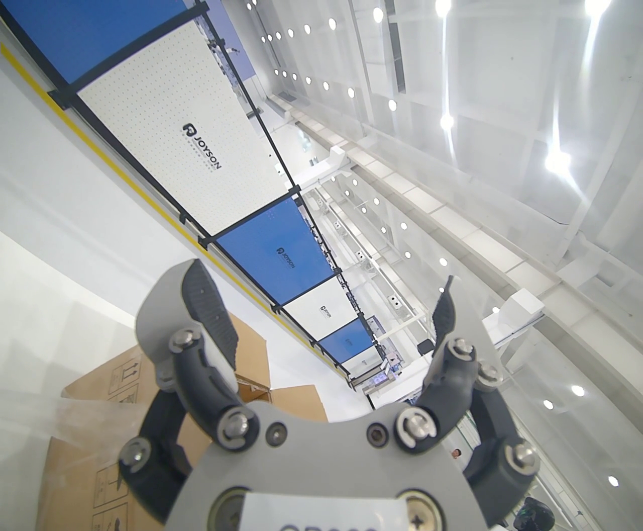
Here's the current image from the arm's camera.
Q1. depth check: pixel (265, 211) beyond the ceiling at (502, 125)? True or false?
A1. False.

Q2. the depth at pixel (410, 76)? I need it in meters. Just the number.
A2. 5.436

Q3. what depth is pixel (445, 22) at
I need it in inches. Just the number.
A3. 161.9

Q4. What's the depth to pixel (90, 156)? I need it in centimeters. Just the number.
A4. 151.5

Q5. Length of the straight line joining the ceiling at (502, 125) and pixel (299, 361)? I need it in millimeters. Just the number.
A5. 5744

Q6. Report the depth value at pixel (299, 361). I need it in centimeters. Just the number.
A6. 346.9

